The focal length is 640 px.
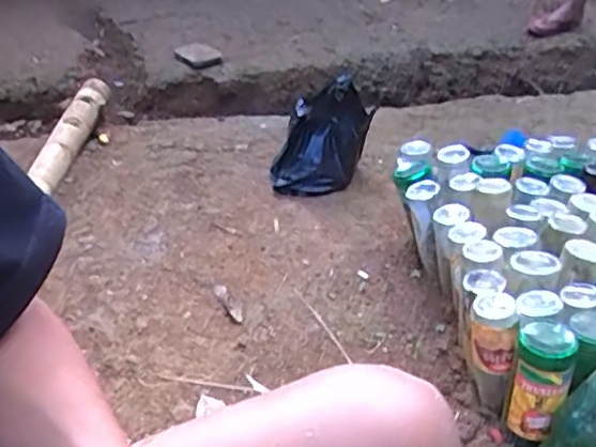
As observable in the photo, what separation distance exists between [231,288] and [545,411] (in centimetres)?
62.2

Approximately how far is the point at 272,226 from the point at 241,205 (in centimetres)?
11.0

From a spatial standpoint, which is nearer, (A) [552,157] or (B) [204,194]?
(A) [552,157]

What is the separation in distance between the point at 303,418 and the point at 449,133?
1.444 meters

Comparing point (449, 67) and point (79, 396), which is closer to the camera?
point (79, 396)

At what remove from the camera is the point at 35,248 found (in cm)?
34.3

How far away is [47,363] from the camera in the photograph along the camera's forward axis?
34.1cm

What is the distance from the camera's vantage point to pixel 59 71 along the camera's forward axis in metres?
2.555

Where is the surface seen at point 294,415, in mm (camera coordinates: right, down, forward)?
(-2, 116, 387)

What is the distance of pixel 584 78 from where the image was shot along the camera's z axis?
92.44 inches

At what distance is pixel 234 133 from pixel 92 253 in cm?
68.4

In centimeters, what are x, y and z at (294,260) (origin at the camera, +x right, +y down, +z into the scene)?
(-0.7, 7.5, 130.4)

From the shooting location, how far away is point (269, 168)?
63.67 inches

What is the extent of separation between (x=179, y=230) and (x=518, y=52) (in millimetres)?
1641

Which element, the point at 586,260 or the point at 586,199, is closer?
the point at 586,260

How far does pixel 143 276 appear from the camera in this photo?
4.126 feet

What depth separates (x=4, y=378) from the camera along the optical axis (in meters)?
0.334

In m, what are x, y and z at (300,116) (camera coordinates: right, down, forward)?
(0.005, -0.263, 1.559)

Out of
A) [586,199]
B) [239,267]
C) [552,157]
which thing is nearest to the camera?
[586,199]

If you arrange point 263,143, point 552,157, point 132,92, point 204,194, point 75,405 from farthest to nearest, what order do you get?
point 132,92 > point 263,143 > point 204,194 > point 552,157 > point 75,405

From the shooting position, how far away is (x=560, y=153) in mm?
1185

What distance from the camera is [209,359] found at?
1.076m

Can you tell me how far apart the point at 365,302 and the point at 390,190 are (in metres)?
0.449
